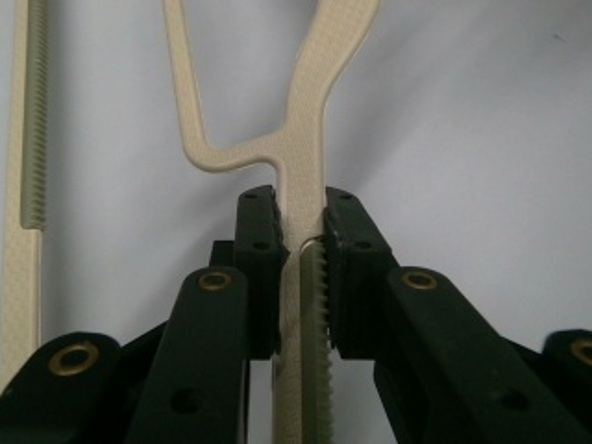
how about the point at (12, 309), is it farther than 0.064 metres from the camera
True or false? true
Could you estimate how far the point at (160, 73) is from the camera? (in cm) approx. 14.7 centimetres
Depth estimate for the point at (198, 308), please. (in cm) approx. 6.4 centimetres
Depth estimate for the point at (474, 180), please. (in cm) approx. 13.9 centimetres
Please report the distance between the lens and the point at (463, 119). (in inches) approx. 5.8 inches
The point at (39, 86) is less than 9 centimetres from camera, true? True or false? false
